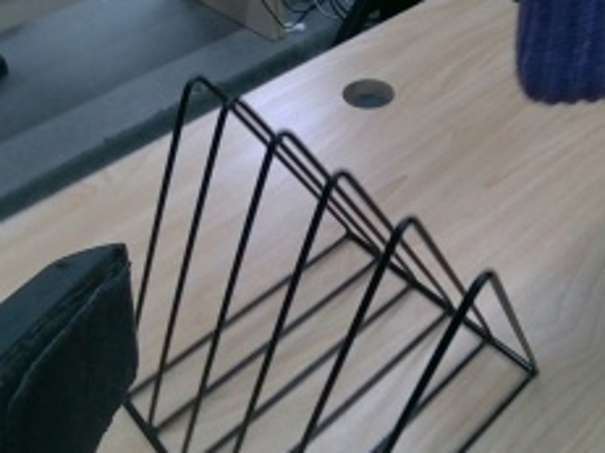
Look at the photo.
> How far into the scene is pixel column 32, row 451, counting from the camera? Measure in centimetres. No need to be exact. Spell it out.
Seven centimetres
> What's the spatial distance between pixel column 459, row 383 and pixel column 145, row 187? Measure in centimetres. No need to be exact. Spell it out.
Twenty-nine centimetres
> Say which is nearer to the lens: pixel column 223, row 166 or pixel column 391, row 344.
Pixel column 391, row 344
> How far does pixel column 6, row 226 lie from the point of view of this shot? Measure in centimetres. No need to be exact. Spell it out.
Forty-five centimetres
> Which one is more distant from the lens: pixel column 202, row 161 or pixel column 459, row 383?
Pixel column 202, row 161
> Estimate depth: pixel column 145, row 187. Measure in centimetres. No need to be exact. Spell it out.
Forty-seven centimetres
